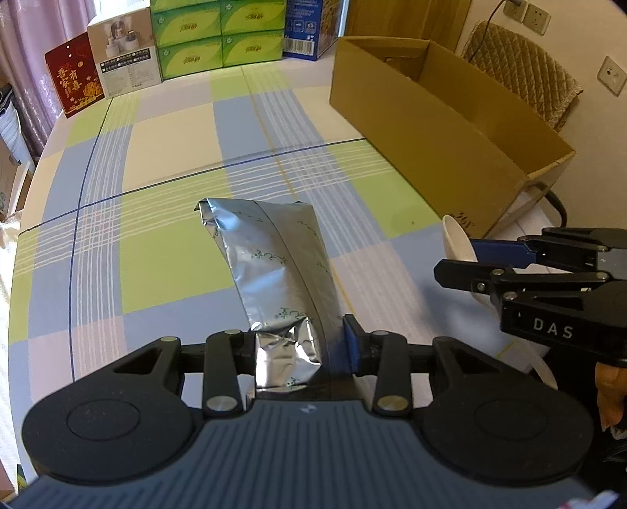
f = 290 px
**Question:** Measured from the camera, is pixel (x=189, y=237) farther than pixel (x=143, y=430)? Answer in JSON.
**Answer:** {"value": true}

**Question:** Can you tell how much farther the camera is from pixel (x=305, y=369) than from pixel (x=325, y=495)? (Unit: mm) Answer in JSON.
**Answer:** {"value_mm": 65}

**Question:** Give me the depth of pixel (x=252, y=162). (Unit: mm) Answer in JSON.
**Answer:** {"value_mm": 372}

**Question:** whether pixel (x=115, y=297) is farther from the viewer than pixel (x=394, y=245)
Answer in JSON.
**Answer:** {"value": false}

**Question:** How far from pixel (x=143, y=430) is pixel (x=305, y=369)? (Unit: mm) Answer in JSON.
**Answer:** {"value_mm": 65}

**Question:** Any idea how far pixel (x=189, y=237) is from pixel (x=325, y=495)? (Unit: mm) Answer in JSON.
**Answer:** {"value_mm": 304}

